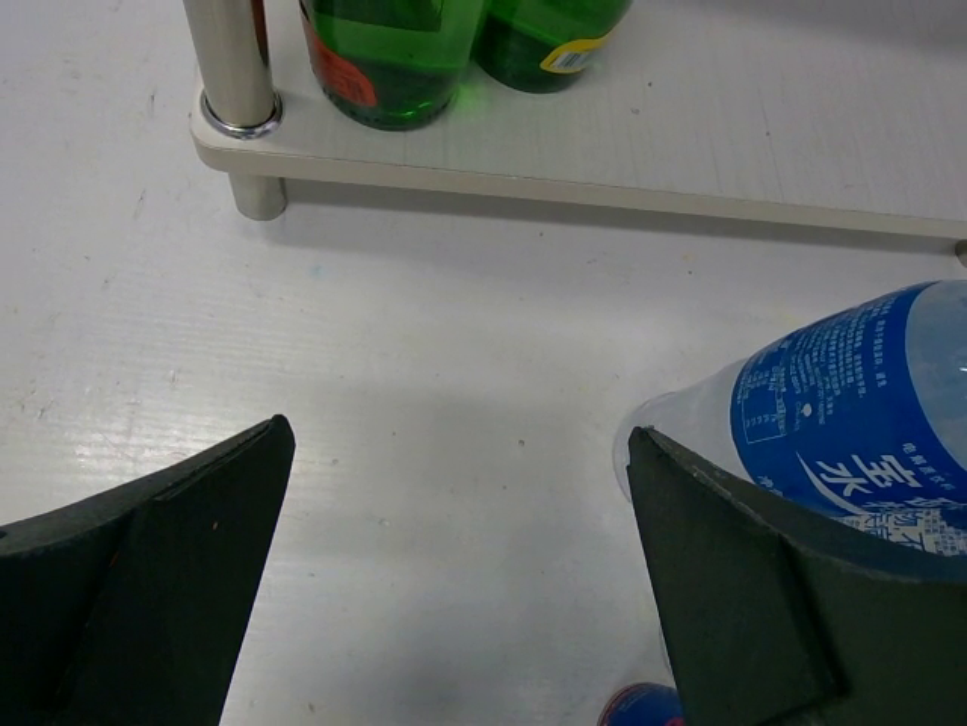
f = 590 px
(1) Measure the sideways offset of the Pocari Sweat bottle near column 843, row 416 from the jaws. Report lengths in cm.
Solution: right by 10.7 cm
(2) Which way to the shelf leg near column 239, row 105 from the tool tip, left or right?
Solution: left
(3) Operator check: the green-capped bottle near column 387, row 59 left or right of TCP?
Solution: left
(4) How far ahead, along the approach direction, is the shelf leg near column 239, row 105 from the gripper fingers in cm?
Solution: approx. 13.1 cm
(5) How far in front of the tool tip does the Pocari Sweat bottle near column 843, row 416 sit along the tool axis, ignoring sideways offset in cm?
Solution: approx. 1.4 cm
